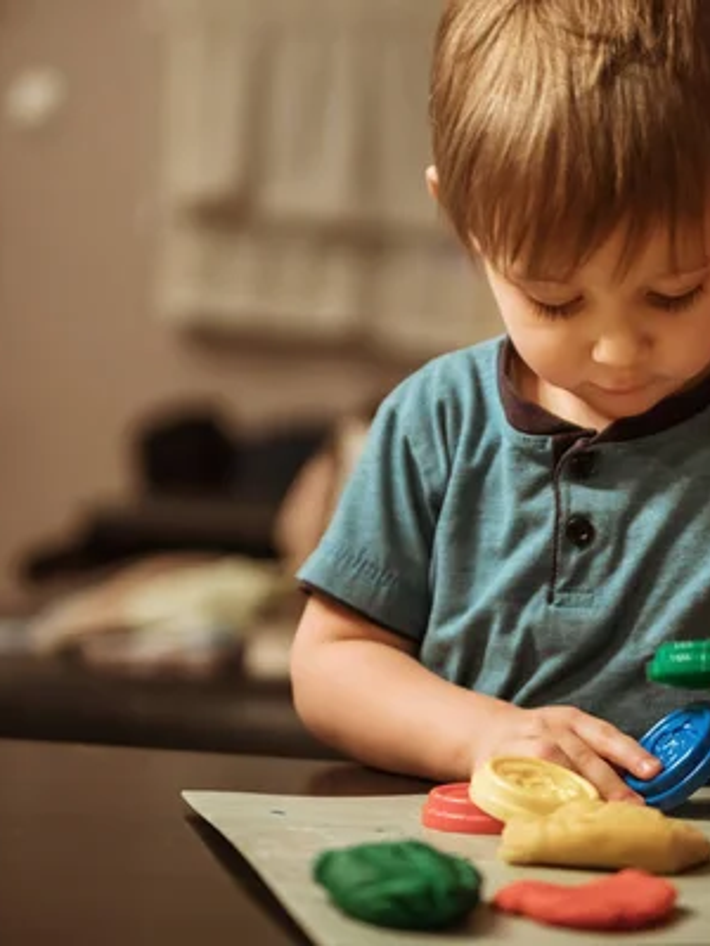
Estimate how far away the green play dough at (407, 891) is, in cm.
60.2
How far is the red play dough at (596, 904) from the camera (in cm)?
60.6
